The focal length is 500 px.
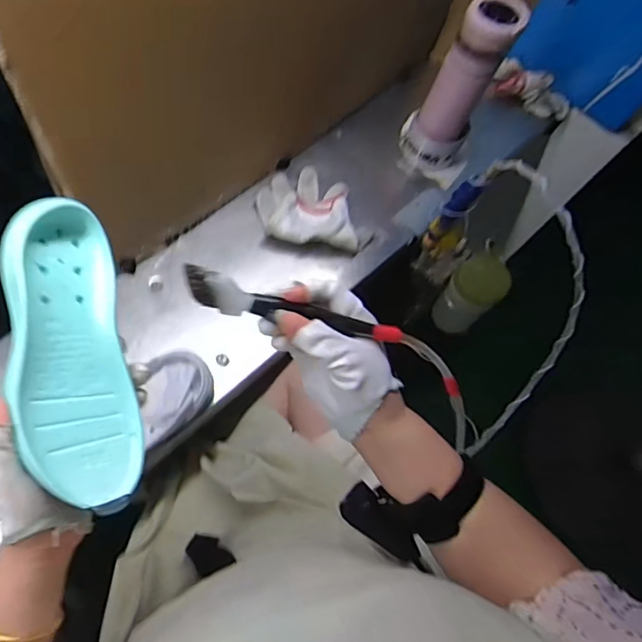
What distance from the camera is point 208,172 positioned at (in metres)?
0.646

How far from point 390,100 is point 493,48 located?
282 millimetres

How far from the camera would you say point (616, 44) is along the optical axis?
2.472ft

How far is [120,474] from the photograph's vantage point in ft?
1.065

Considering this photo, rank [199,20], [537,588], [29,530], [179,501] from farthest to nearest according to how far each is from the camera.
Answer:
1. [179,501]
2. [199,20]
3. [537,588]
4. [29,530]

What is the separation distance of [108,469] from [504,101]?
817 millimetres

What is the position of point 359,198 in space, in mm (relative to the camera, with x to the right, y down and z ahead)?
(49, -181, 754)

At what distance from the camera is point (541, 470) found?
150.6 cm

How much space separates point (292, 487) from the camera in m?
0.572

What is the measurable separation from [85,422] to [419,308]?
57.7 centimetres

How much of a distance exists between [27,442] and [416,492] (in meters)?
0.276

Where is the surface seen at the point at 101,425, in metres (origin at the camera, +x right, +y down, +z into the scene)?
(-0.157, 0.074, 0.333)

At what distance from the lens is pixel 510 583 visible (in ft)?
1.245

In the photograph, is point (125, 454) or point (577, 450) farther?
point (577, 450)

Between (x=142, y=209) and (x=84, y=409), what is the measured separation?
35.4 cm

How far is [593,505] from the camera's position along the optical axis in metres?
1.469

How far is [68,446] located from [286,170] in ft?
1.745

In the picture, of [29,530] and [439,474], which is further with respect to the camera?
[439,474]

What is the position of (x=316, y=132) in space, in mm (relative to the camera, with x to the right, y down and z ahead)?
(-14, -282, 750)

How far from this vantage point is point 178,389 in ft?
1.753

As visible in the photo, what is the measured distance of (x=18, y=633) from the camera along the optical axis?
30.1 centimetres

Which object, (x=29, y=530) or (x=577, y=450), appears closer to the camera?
(x=29, y=530)

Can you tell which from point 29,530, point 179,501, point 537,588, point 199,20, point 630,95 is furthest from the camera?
point 630,95
